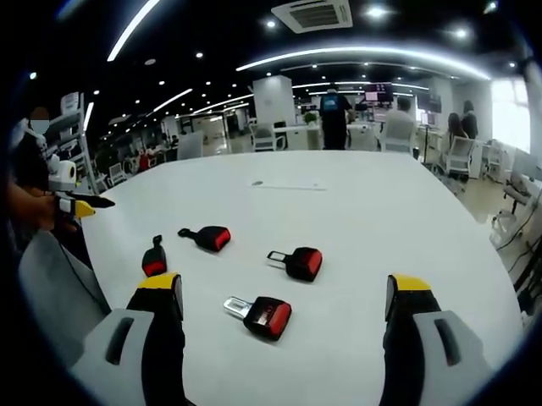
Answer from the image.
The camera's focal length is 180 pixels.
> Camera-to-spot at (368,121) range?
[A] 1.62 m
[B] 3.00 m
B
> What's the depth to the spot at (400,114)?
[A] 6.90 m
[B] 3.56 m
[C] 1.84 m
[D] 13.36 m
C
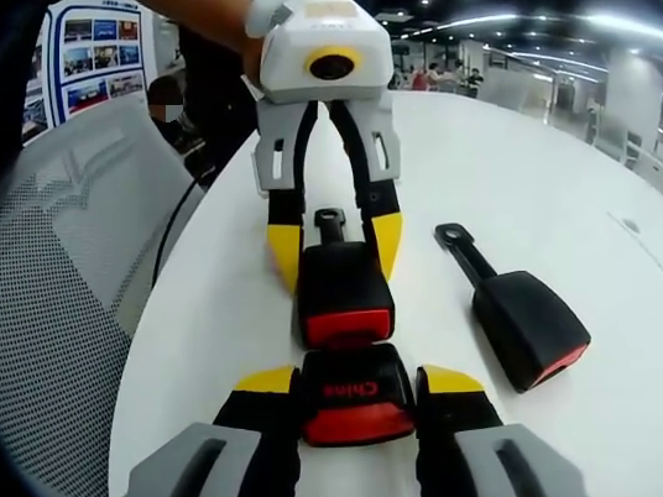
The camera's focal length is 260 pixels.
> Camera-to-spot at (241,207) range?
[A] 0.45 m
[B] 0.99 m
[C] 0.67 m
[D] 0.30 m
D
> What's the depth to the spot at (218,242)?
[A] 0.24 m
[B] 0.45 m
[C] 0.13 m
A
